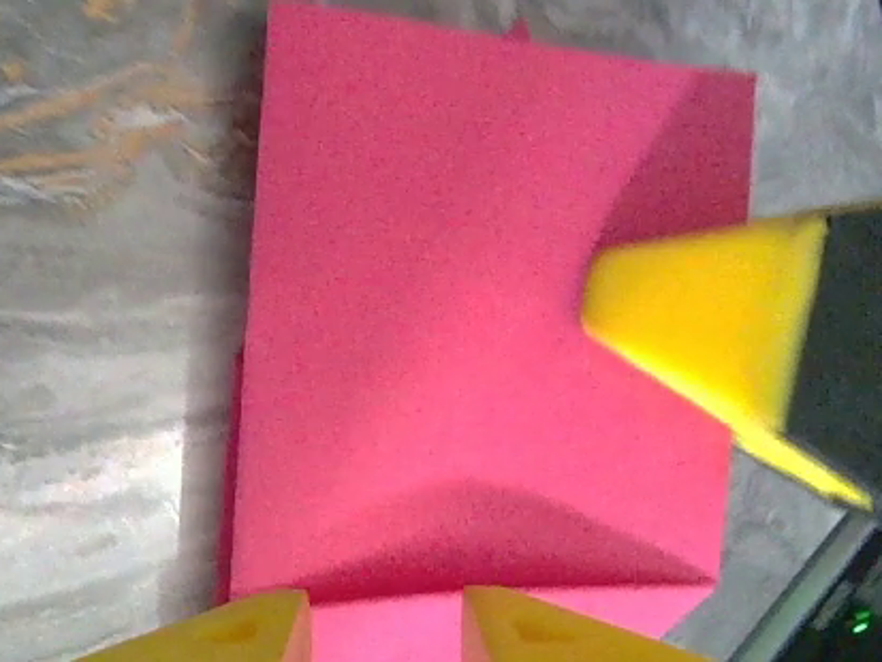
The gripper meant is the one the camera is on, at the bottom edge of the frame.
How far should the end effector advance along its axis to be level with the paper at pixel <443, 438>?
0.052m
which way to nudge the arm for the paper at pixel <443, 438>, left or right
right
